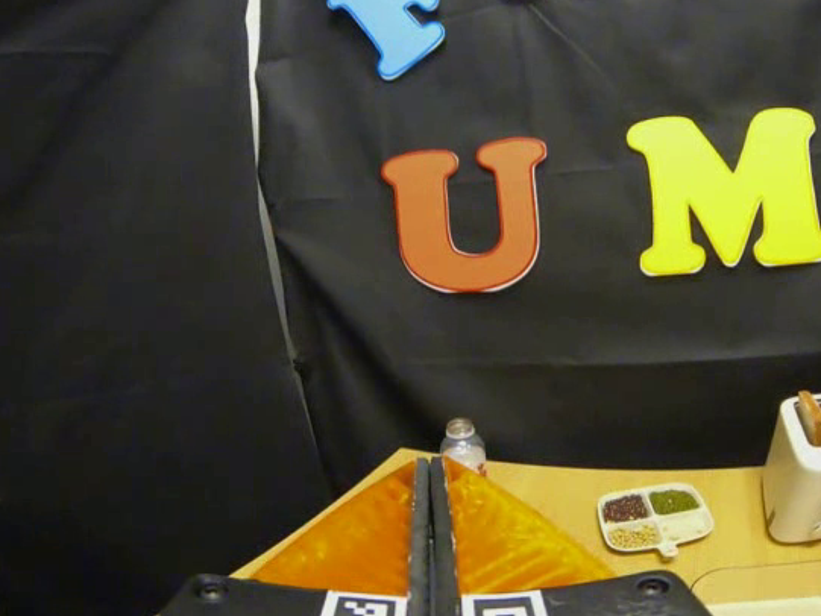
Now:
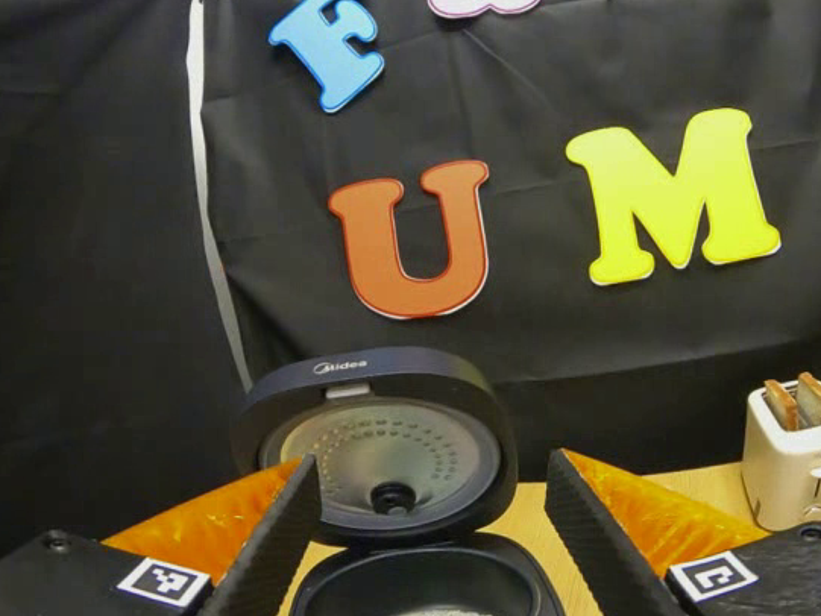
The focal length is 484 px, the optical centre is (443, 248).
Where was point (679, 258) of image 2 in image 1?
[730, 256]
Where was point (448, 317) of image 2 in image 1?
[495, 295]
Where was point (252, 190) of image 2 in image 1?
[306, 155]
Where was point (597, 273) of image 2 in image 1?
[647, 263]
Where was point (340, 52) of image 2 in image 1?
[400, 20]
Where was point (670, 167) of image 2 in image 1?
[729, 163]
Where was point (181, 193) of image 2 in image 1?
[233, 154]
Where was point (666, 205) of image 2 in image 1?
[723, 201]
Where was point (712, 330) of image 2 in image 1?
[755, 331]
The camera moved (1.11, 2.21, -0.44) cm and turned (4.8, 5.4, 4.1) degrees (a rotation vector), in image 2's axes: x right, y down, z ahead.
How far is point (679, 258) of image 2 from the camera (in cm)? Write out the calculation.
Match in image 1: (730, 256)
Lens distortion: too large to triangulate
Depth by eye ≈ 69.0 cm
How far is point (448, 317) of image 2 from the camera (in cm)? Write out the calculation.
Match in image 1: (495, 295)
Lens distortion: too large to triangulate
Depth by eye ≈ 82.1 cm
